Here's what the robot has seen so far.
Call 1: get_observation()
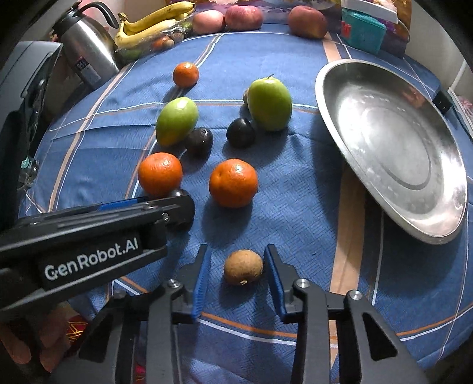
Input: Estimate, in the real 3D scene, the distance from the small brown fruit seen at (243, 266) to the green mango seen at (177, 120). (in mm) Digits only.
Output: 128
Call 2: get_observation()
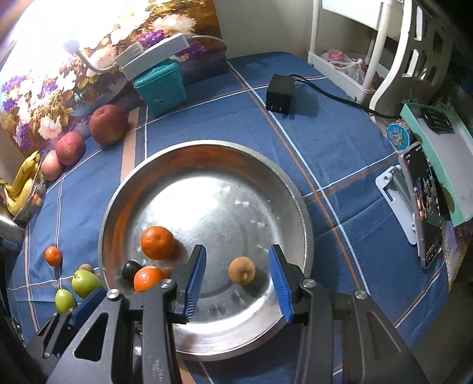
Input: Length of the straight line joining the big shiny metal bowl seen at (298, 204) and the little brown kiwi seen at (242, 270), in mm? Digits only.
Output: 80
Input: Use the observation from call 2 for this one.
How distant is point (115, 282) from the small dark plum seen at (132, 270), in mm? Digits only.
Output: 29
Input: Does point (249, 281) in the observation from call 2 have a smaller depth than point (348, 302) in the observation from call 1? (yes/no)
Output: No
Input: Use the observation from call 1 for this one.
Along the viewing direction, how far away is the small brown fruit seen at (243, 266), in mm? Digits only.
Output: 101
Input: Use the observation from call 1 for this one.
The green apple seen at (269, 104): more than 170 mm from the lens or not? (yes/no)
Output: No
